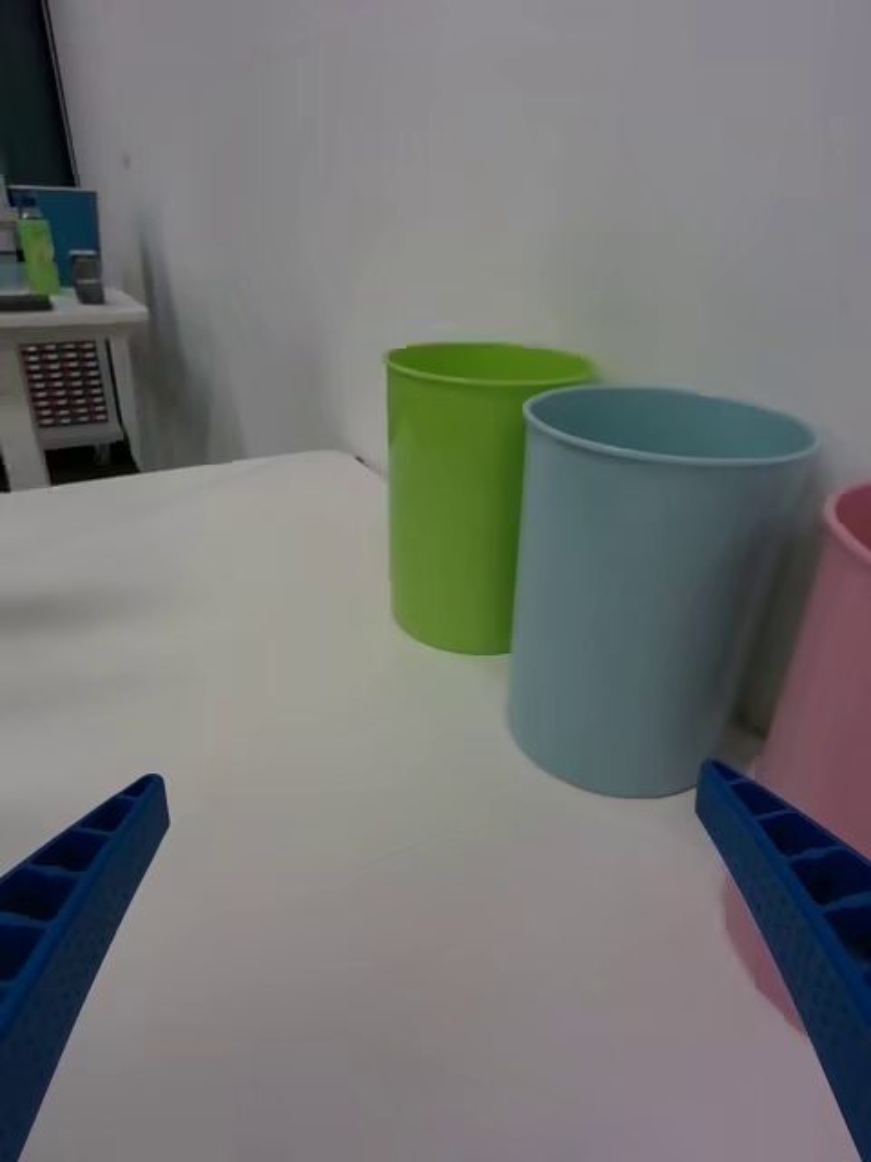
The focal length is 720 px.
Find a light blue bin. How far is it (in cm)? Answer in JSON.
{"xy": [645, 601], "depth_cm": 38.4}
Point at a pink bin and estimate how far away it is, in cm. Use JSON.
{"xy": [817, 727], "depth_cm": 28.8}
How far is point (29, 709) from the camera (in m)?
0.505
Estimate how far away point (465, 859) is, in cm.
40.1
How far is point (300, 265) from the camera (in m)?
1.082
